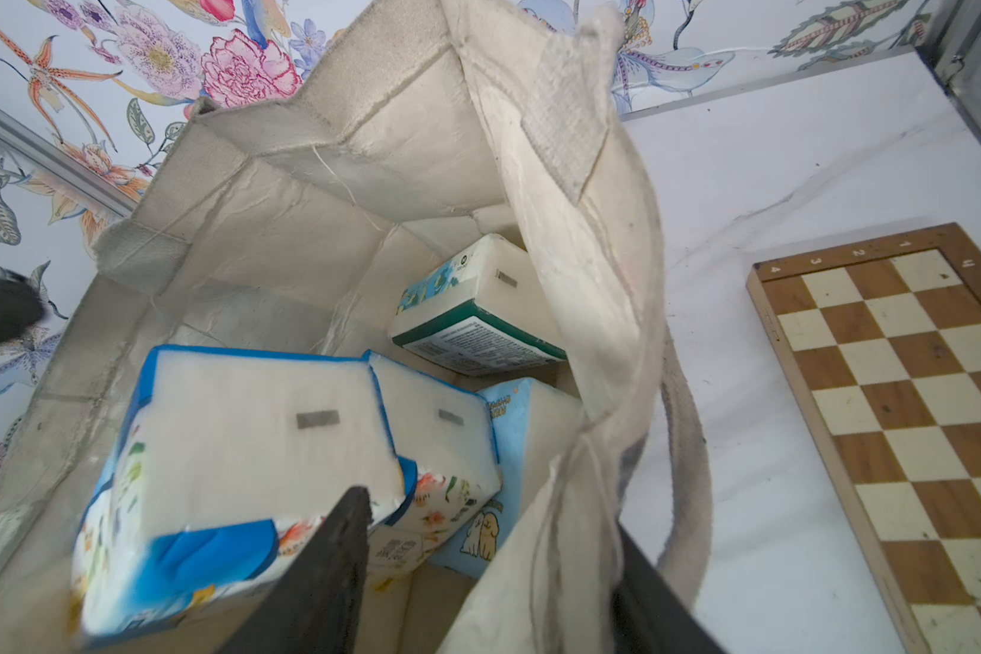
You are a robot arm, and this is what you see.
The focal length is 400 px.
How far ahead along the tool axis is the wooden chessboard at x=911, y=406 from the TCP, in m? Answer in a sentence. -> Moving straight along its axis, the tool tip reaches the level of the wooden chessboard at x=911, y=406 after 0.122 metres.
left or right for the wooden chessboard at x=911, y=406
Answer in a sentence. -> Relative to the end effector, the wooden chessboard at x=911, y=406 falls on the right.
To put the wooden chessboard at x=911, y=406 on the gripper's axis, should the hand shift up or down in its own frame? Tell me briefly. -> The gripper should go down.
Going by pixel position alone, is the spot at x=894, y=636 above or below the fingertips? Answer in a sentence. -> In the shot, the spot at x=894, y=636 is below the fingertips.
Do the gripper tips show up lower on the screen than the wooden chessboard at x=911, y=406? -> Yes.
